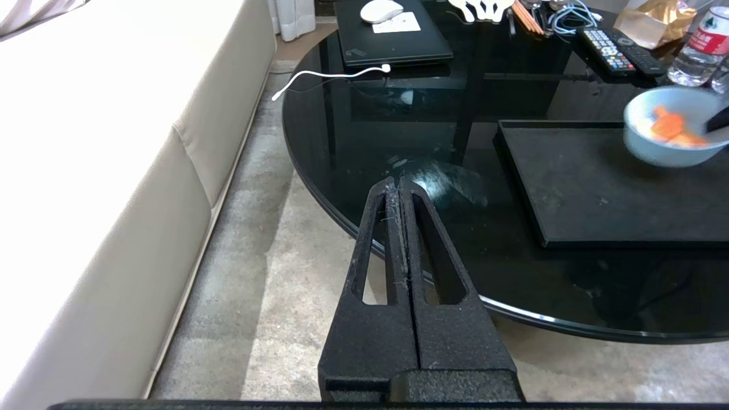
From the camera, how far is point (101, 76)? The camera is 789 millimeters from point (101, 76).
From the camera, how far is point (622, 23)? The camera is 845 millimeters from point (622, 23).
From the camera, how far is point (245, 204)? The camera is 1117 millimeters from point (245, 204).
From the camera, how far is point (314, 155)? The camera is 585 millimeters from point (314, 155).
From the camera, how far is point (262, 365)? The camera is 794 millimeters from point (262, 365).
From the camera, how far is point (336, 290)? The camera is 927 millimeters from point (336, 290).
